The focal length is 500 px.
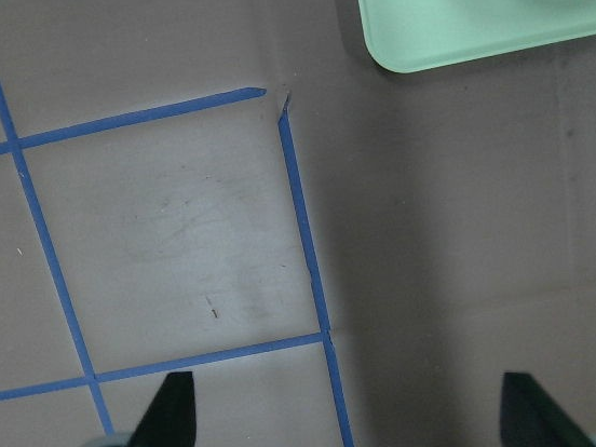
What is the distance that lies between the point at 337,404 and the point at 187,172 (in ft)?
0.898

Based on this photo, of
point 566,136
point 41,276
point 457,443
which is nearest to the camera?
point 566,136

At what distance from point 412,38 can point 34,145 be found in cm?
34.8

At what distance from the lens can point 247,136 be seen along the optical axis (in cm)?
44.8

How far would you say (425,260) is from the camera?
0.473 metres

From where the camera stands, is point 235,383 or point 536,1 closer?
point 536,1

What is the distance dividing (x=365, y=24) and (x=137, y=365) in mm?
385

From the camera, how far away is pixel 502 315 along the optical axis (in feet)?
1.589

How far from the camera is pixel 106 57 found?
434mm

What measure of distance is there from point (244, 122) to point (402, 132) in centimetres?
14.1

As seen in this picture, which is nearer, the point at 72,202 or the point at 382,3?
the point at 382,3

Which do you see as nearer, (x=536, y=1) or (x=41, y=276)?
(x=536, y=1)

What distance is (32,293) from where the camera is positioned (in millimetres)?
481

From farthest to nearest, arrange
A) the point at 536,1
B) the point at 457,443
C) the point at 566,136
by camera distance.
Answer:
the point at 457,443, the point at 566,136, the point at 536,1

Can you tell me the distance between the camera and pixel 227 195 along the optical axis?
460 mm

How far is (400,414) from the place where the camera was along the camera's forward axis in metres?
0.509

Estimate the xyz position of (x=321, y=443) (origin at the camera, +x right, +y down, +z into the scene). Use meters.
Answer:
(0.024, 0.227, 0.516)

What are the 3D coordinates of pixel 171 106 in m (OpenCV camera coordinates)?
(-0.112, -0.104, 0.442)

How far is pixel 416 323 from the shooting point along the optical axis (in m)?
0.487

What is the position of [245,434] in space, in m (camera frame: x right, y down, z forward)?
(-0.054, 0.217, 0.514)

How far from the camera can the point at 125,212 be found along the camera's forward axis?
1.520 ft

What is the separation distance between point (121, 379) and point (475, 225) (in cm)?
37.7

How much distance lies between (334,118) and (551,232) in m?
0.228
